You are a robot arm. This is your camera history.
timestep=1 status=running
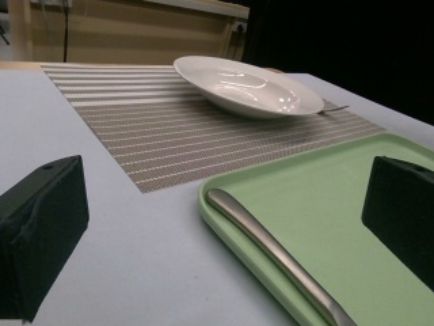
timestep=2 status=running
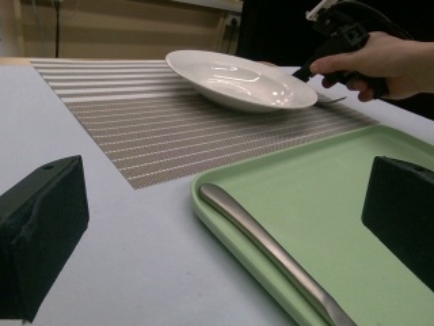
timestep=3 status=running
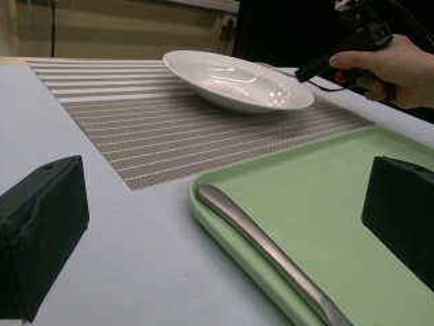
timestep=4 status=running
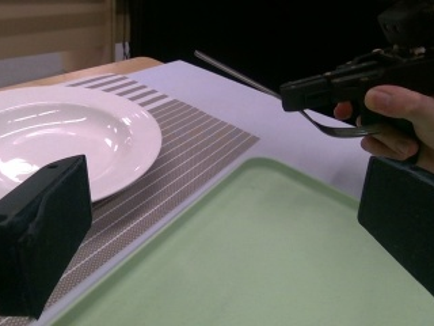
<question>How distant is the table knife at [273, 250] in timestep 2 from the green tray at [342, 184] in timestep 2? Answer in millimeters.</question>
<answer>Approximately 140 mm.</answer>
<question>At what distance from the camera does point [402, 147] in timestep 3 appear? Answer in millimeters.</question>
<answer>Approximately 428 mm.</answer>
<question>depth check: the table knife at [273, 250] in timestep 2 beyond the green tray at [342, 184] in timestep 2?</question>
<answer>no</answer>
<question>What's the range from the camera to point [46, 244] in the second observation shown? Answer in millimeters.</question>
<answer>I'd estimate 67 mm.</answer>
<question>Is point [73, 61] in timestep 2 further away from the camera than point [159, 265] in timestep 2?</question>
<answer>yes</answer>
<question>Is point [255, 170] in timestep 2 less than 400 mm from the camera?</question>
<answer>yes</answer>
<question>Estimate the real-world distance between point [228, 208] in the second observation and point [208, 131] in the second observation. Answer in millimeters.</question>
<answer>approx 135 mm</answer>
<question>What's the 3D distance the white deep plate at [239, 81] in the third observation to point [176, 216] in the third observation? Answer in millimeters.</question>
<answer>roughly 332 mm</answer>
